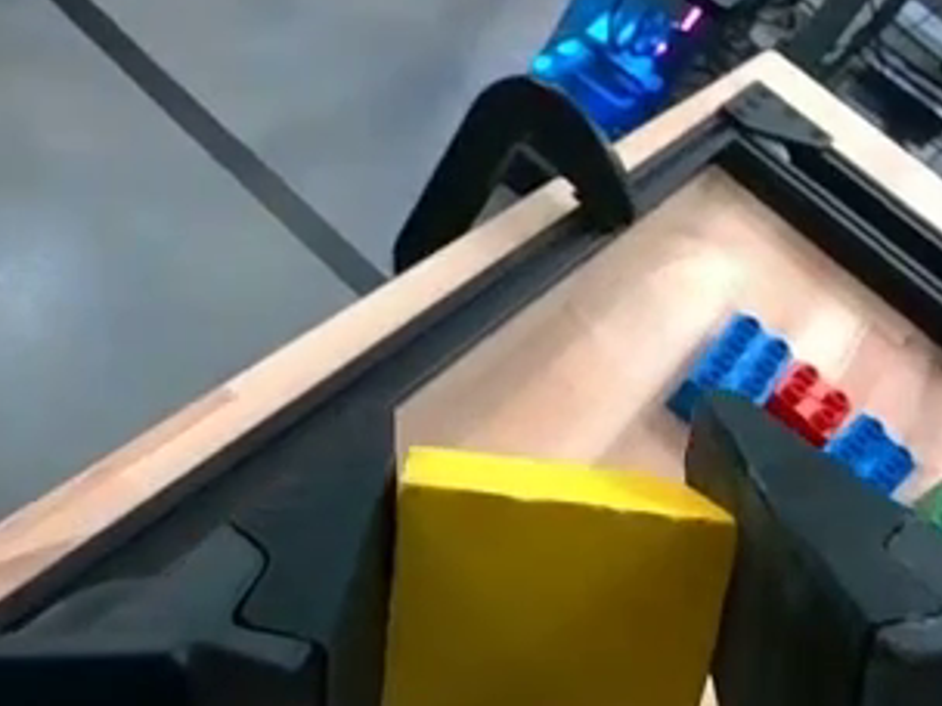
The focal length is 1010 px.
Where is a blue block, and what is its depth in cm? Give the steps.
Pixel: (856, 438)
Endpoints: (844, 428), (901, 485)
Size in the image = √((901 − 844)² + (485 − 428)²) = 81 px
True size ≈ 3.2 cm
Depth = focal length × true size ÷ size in the image = 1010 × 3.2 ÷ 81 = 39.9 cm
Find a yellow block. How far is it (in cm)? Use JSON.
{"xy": [562, 558], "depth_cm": 9.0}
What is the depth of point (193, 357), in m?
1.41
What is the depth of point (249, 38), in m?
1.97
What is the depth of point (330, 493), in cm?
8.0
